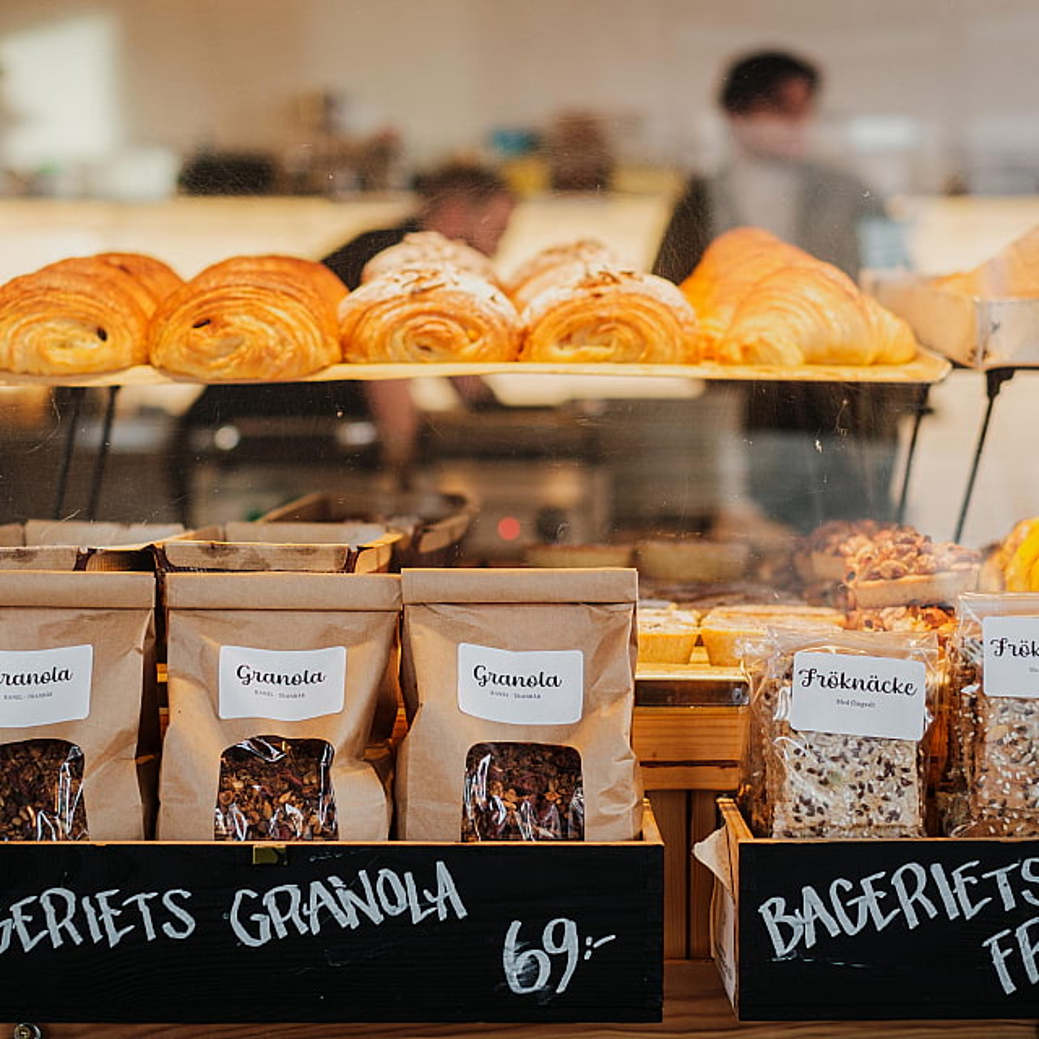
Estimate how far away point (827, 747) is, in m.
1.563
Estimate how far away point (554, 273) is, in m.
2.416
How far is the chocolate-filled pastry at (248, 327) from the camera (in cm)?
219.5
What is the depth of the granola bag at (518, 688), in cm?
160.1
